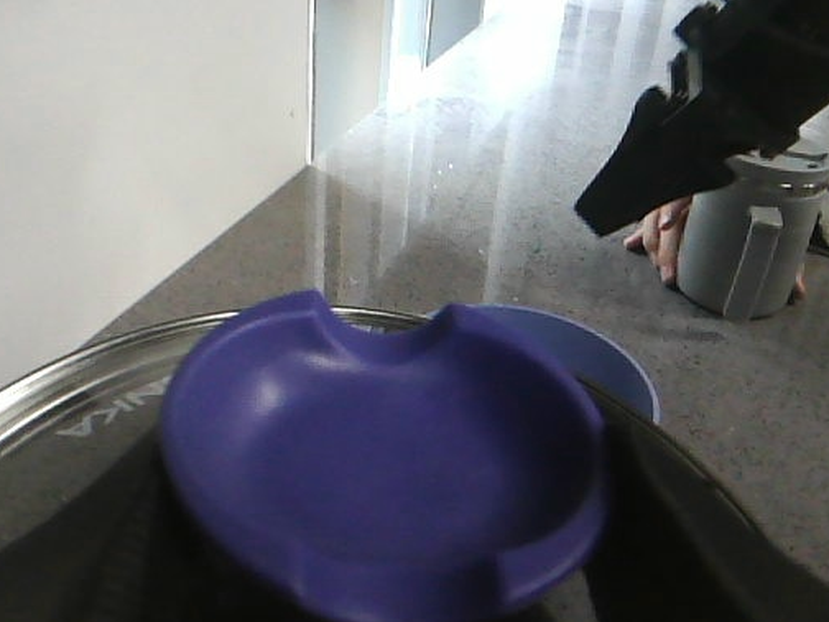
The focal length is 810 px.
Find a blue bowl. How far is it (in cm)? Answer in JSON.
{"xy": [408, 478], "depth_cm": 10.8}
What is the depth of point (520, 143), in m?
0.91
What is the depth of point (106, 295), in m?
0.55
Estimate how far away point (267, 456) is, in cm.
10.7
